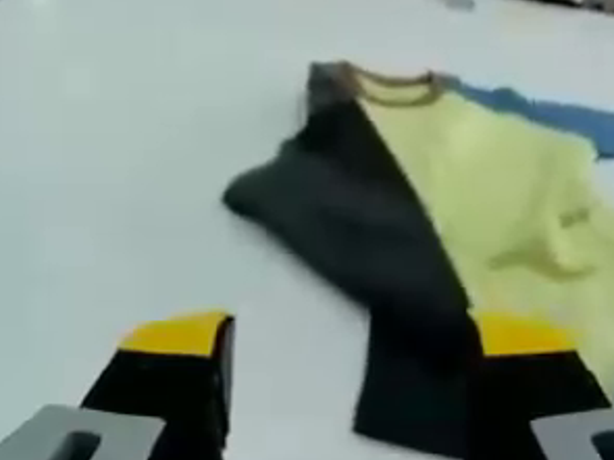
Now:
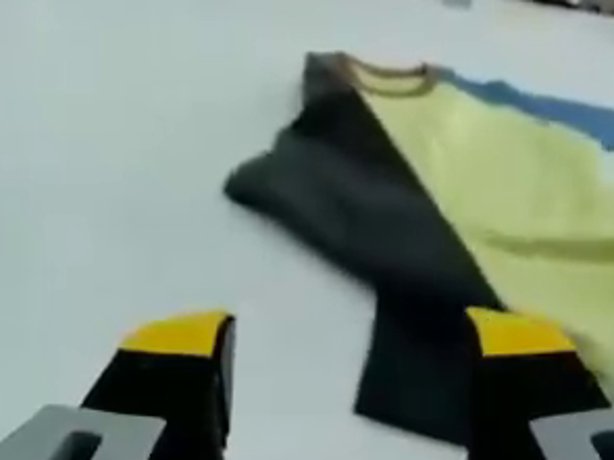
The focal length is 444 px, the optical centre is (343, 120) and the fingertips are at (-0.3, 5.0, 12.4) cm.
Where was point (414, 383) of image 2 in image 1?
[408, 403]
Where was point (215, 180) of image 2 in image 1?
[214, 189]
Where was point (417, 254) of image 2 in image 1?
[412, 273]
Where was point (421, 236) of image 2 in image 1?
[417, 253]
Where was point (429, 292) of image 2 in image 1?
[426, 311]
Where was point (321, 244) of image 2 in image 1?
[318, 263]
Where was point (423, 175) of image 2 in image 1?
[422, 189]
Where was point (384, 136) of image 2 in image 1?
[384, 148]
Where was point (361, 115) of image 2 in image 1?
[361, 126]
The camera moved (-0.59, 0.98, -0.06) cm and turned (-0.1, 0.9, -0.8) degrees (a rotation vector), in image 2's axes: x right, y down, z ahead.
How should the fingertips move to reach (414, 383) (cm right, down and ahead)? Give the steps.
In image 1: (408, 403)
Lens distortion: too large to triangulate
Estimated depth ≈ 18.2 cm
Right of the camera ≈ 3.4 cm
Down from the camera ≈ 12.5 cm
Offset = (right, down, depth) - fingertips = (3.4, 12.5, 18.2) - (-0.3, 5.0, 12.4) = (3.7, 7.5, 5.8) cm
Between the fingers? no
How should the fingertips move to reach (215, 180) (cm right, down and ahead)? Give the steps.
In image 1: (214, 189)
Lens distortion: too large to triangulate
Estimated depth ≈ 30.6 cm
Right of the camera ≈ -9.2 cm
Down from the camera ≈ 4.3 cm
Offset = (right, down, depth) - fingertips = (-9.2, 4.3, 30.6) - (-0.3, 5.0, 12.4) = (-8.9, -0.7, 18.2) cm
Between the fingers? no
